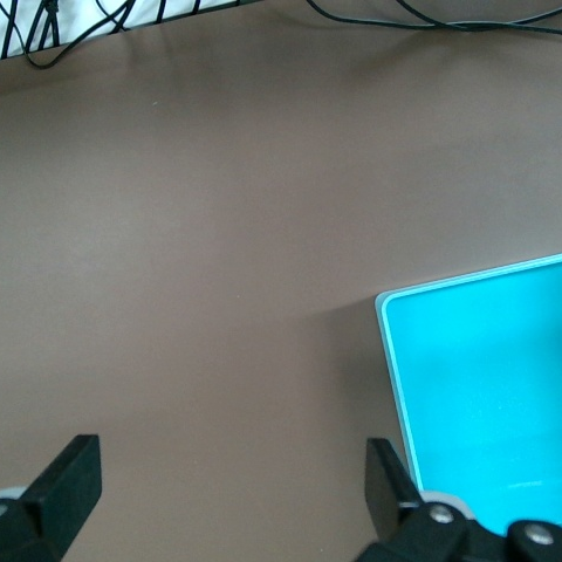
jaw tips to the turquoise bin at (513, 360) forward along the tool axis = 13 in
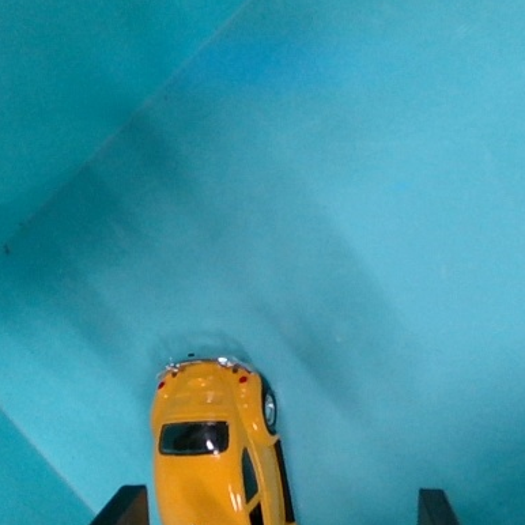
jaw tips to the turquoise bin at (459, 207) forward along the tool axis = 1 in
